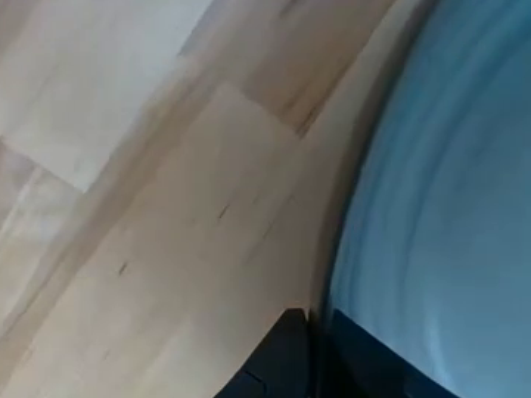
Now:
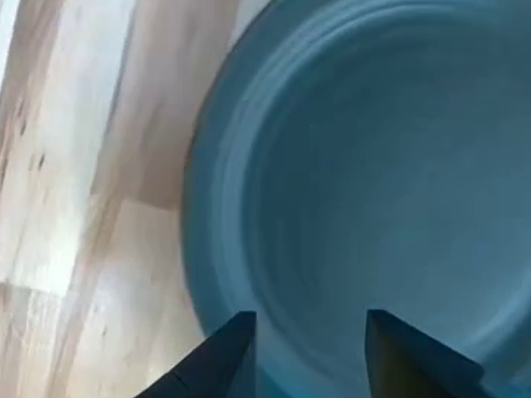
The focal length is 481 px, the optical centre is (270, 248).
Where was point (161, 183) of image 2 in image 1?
[283, 79]
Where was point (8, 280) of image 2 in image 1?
[3, 138]
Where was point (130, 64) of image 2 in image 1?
out of view
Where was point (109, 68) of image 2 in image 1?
out of view
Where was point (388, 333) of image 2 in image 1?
on the gripper
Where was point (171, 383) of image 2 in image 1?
on the gripper
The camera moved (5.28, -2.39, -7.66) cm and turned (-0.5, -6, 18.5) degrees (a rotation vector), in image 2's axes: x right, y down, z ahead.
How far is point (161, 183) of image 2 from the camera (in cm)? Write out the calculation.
Match in image 1: (283, 79)
Lens distortion: small
Corrected for the turn = (283, 79) rotated by (0.5, 6, -18.5) degrees = (277, 70)
Shift in x = 277 - 161 = 116 px
Pixels from centre = 277 - 270 = 7 px
Depth = (focal length * move right - pixels from centre * move ahead) / shift = (481 * 5.28 - 7 * (-7.66)) / 116 = (2539.68 - (-53.62)) / 116 = 2593.3 / 116 = 22.4 cm
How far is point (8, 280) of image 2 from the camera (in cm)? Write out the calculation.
Match in image 1: (3, 138)
Lens distortion: small
Corrected for the turn = (3, 138) rotated by (0.5, 6, -18.5) degrees = (44, 218)
Shift in y = 218 - 280 = -62 px
Pixels from centre = 218 - 248 = -30 px
Depth = (focal length * move down - pixels from centre * move ahead) / shift = (481 * (-2.39) - (-30) * (-7.66)) / (-62) = (-1149.59 - 229.8) / (-62) = -1379.39 / (-62) = 22.2 cm
